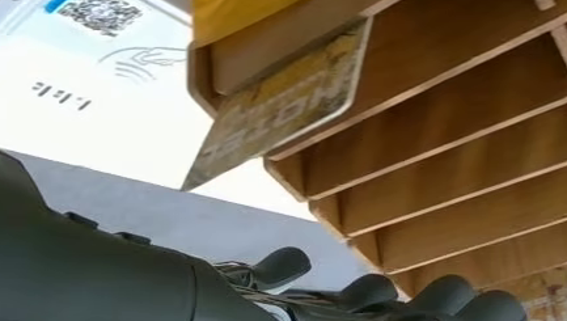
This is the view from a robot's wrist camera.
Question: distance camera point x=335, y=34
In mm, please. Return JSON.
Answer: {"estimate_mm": 147}

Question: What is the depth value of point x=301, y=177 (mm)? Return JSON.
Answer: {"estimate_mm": 198}

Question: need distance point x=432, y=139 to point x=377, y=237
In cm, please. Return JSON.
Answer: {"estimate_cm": 6.6}

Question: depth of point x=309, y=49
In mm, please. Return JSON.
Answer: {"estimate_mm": 152}

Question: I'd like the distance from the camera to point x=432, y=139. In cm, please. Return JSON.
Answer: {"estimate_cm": 17.0}

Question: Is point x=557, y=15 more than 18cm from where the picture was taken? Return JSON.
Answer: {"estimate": false}

